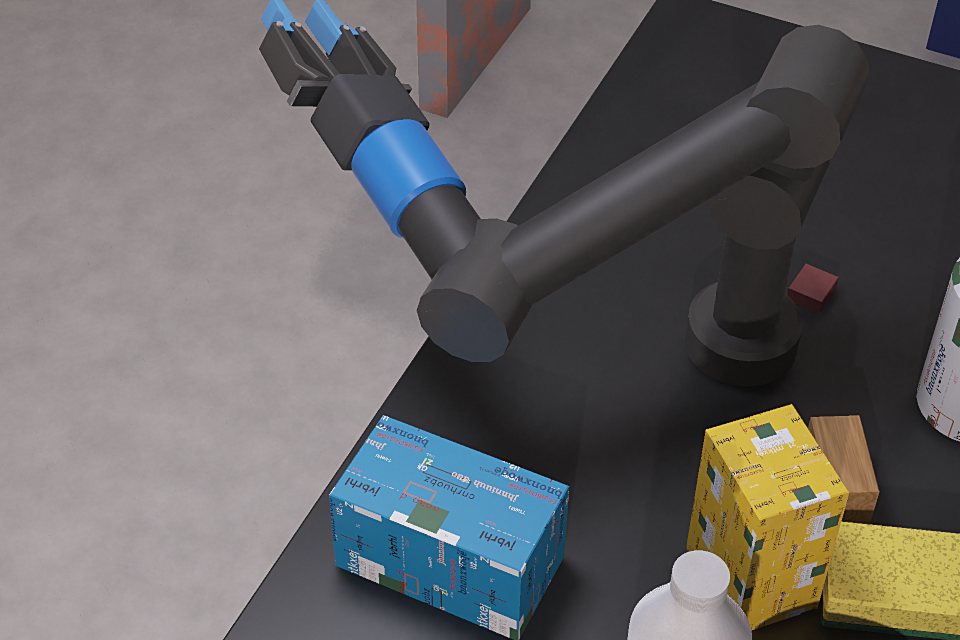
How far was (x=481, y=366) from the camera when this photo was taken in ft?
4.006

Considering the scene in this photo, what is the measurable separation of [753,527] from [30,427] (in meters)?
1.264

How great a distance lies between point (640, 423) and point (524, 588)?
0.200 m

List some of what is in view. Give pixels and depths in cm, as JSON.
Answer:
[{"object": "box", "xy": [449, 526], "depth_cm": 102.9}]

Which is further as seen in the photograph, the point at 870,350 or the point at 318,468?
the point at 318,468

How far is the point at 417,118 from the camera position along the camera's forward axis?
3.677 feet

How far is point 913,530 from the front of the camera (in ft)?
3.566

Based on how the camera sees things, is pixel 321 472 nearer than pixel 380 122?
No

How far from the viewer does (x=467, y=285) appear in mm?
1020

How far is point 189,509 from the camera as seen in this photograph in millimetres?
1958

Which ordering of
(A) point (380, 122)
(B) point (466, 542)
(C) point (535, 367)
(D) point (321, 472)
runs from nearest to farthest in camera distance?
(B) point (466, 542) → (A) point (380, 122) → (C) point (535, 367) → (D) point (321, 472)

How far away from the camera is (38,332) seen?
2146 millimetres

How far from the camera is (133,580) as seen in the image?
6.205 ft

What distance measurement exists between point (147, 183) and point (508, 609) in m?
1.428

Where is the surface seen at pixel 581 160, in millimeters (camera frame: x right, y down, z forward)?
(83, -130, 1373)

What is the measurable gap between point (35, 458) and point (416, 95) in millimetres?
804

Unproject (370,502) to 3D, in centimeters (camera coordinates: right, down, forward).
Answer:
(-6.8, 11.3, 104.1)

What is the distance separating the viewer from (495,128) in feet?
7.942
